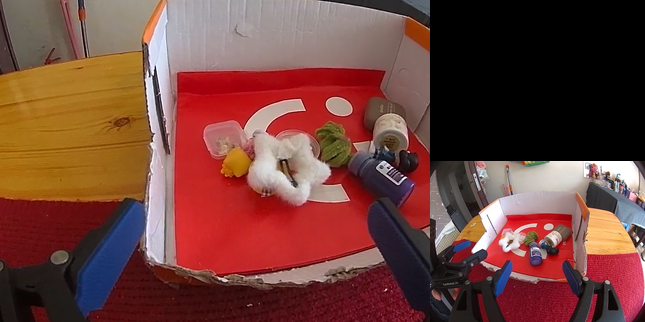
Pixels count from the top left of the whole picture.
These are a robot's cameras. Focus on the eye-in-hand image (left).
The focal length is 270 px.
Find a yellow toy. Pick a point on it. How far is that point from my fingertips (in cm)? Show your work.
Where the fingertips would meet: pixel (255, 193), depth ≈ 13.1 cm
Yellow toy: pixel (236, 163), depth ≈ 20.6 cm
Forward = object depth - fingertip depth = 20.6 - 13.1 = 7.5 cm
Right of the fingertips ≈ -1.5 cm
Down from the fingertips ≈ -0.4 cm
Total distance = √(forward² + right² + down²) = √(7.5² + (-1.5)² + (-0.4)²) = 7.7 cm
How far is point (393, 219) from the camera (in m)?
0.088
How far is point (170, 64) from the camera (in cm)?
26.5
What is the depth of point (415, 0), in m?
0.832
